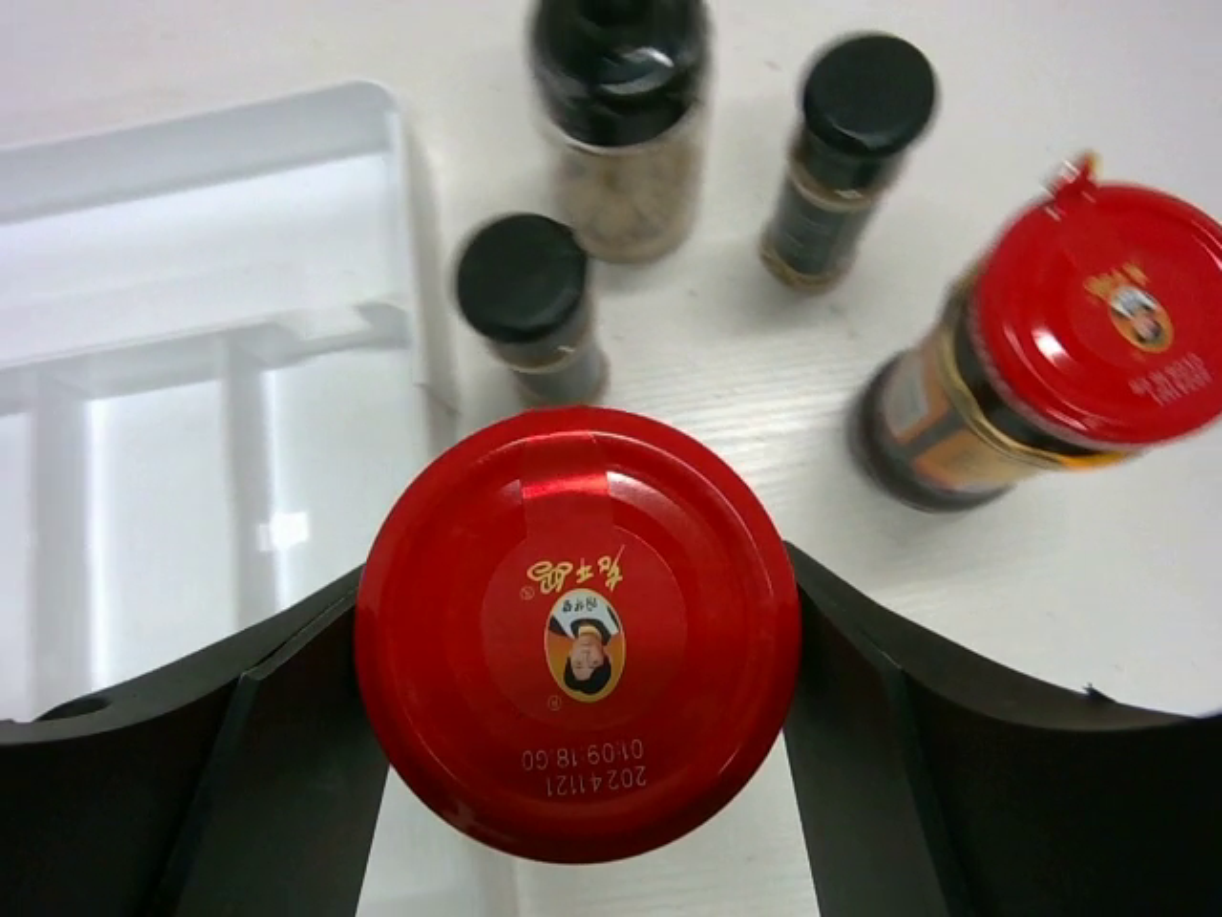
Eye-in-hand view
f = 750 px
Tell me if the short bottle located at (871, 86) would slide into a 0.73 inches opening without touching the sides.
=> No.
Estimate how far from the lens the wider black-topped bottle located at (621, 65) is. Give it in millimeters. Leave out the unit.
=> 221
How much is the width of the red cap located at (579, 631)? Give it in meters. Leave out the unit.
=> 0.064
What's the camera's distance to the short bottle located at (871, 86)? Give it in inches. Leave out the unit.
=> 8.7
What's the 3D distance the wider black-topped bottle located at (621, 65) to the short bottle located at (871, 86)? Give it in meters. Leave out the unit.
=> 0.075
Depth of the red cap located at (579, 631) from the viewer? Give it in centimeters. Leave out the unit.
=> 11.0
